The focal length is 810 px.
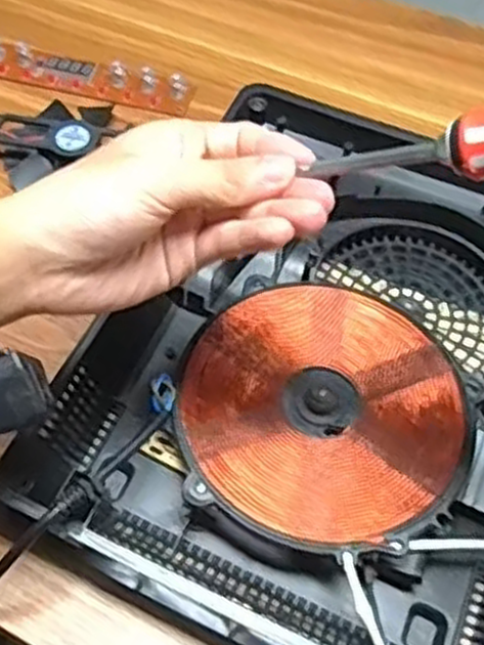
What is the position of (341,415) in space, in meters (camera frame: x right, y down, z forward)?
(0.053, 0.049, 0.449)

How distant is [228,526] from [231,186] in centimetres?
20.4

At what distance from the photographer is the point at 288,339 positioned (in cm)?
47.0

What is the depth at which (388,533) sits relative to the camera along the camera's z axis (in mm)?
413

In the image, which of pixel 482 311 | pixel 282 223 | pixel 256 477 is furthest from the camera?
pixel 482 311

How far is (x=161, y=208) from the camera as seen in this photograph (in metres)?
0.33

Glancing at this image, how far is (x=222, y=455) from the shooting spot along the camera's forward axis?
0.43 m

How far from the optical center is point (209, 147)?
362 mm

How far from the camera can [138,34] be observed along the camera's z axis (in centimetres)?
70.1

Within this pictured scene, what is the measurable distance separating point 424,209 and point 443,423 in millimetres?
159

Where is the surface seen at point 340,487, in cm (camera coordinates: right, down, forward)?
(4.9, 8.4, 42.7)

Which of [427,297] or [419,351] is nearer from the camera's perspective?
[419,351]

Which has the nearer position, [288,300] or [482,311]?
[288,300]

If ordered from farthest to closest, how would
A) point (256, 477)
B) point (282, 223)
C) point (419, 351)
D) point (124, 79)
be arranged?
point (124, 79), point (419, 351), point (256, 477), point (282, 223)

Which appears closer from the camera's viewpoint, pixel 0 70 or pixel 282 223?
pixel 282 223

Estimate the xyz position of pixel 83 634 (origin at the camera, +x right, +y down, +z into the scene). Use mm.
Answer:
(-85, 164, 433)

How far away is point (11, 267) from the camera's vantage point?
0.33m

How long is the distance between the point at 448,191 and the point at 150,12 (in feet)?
1.08

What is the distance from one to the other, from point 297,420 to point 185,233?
137 mm

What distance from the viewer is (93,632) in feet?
1.42

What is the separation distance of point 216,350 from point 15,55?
0.35m

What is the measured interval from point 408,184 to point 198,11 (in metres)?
0.29

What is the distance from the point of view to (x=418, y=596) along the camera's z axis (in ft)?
1.44
